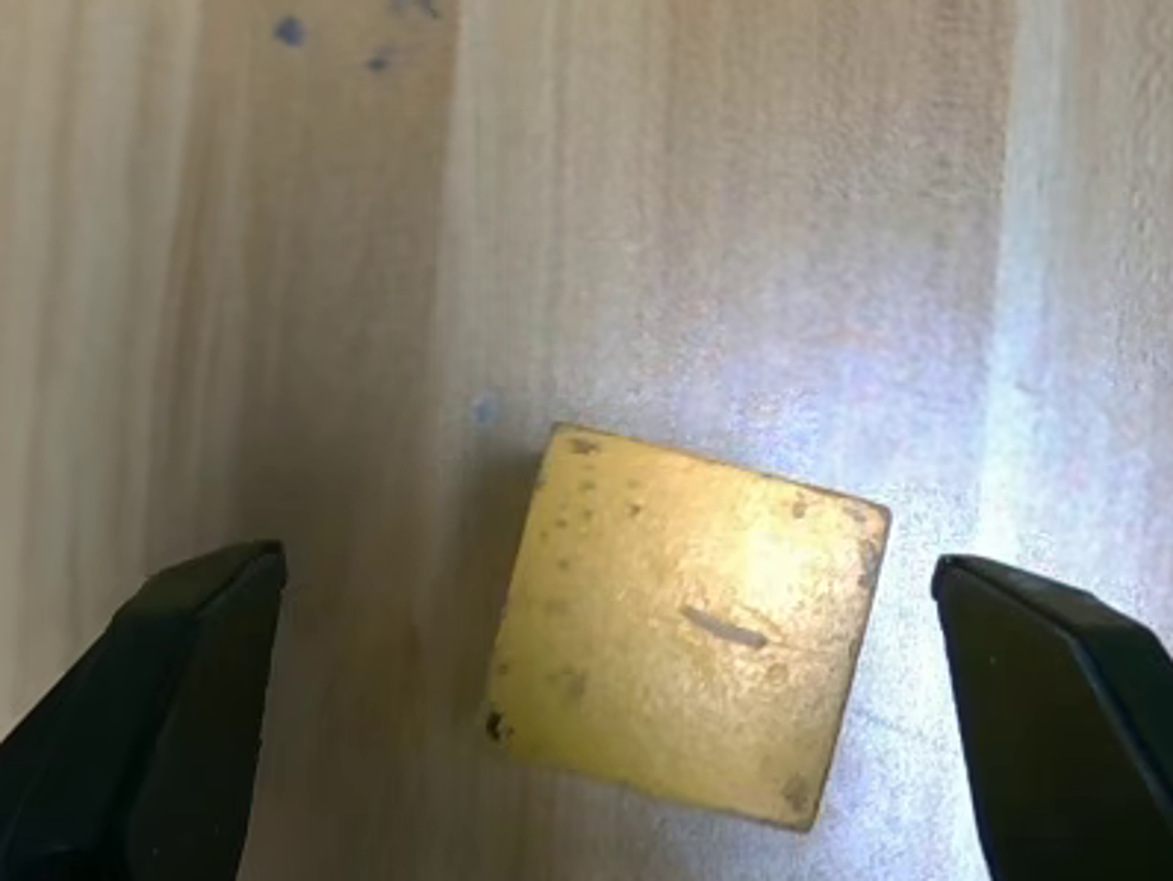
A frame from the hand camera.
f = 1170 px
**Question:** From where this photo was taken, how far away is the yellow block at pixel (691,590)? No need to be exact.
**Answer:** 5 inches.

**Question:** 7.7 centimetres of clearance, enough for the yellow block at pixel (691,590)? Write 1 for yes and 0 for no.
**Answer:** 1

